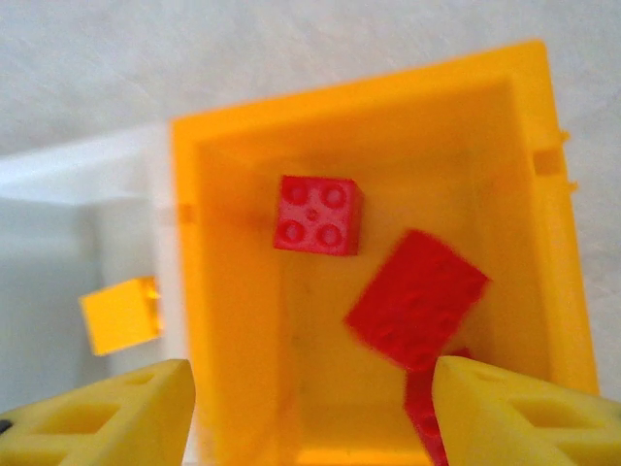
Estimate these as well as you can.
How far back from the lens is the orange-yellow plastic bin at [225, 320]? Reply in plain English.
Somewhere near 14.3 centimeters.
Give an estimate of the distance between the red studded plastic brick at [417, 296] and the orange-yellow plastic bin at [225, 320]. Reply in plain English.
The distance is about 7.3 centimeters.
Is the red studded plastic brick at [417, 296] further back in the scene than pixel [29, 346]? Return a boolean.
false
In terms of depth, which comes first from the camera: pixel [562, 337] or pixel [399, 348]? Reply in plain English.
Looks like pixel [562, 337].
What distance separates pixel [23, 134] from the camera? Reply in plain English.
It's 26.0 centimeters away.
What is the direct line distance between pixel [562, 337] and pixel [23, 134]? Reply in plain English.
My estimate is 32.2 centimeters.
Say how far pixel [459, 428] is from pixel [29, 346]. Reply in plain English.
It comes to 20.9 centimeters.
